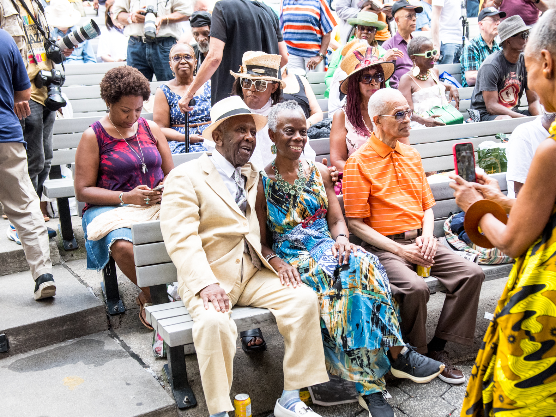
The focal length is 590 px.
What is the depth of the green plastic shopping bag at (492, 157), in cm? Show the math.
Opposite edges: (489, 140), (489, 174)
True span ≈ 26.8 cm
Apparent span = 174 - 140 = 34 px
Depth = focal length * true span / apparent span = 590 * 26.8 / 34 = 465.1 cm
